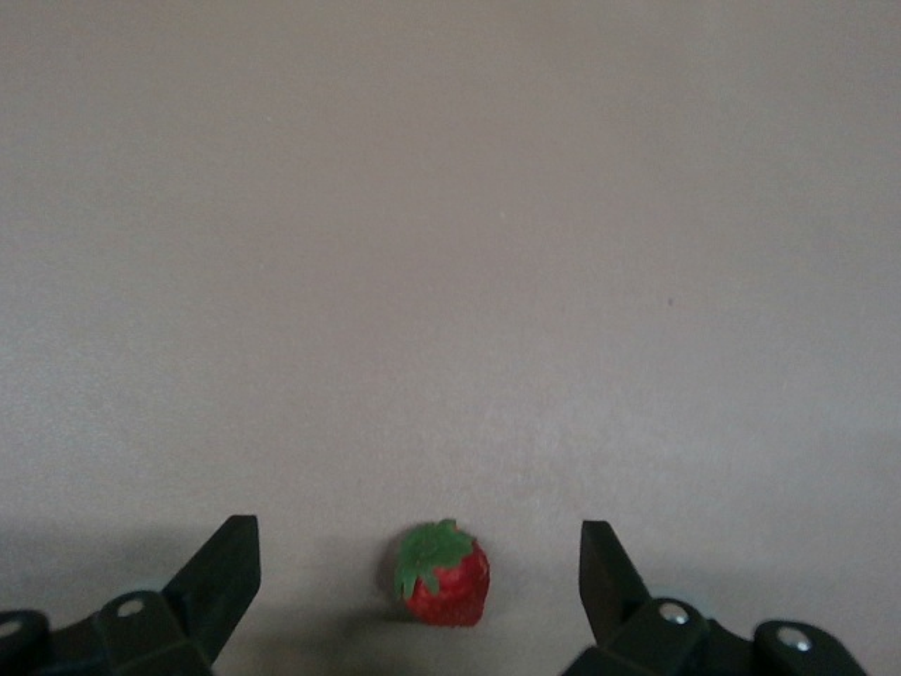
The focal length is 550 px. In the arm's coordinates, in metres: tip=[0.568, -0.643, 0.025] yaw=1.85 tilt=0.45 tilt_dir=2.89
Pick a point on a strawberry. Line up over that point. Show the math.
Strawberry: pixel (442, 576)
Where the gripper would land: (412, 547)
Error right in the image ≈ 0.008 m
Error up in the image ≈ -0.009 m
Image right, in the arm's axes = (cos(yaw), sin(yaw)) = (cos(1.85), sin(1.85)) = (-0.276, 0.961)
Image up, in the arm's axes = (-sin(yaw), cos(yaw)) = (-0.961, -0.276)
Move = error right · image right + error up · image up = 0.008 · (-0.276, 0.961) + (-0.009) · (-0.961, -0.276) = (0.006, 0.010) m
Target = tip + move = (0.568, -0.643) + (0.006, 0.010) = (0.574, -0.633) m
Length of the move = √(0.006² + 0.010²) = 0.012 m
Lined up already (within 0.02 m)? 0.012 < 0.02, so yes
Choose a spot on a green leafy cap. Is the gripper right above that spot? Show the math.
Green leafy cap: pixel (432, 545)
Where the gripper would land: (412, 547)
Error right in the image ≈ 0.007 m
Error up in the image ≈ 0.001 m
Image right, in the arm's axes = (cos(yaw), sin(yaw)) = (cos(1.85), sin(1.85)) = (-0.276, 0.961)
Image up, in the arm's axes = (-sin(yaw), cos(yaw)) = (-0.961, -0.276)
Move = error right · image right + error up · image up = 0.007 · (-0.276, 0.961) + 0.001 · (-0.961, -0.276) = (-0.003, 0.006) m
Target = tip + move = (0.568, -0.643) + (-0.003, 0.006) = (0.565, -0.637) m
Length of the move = √((-0.003)² + 0.006²) = 0.007 m
Lined up (within 0.02 m)? 0.007 < 0.02, so yes
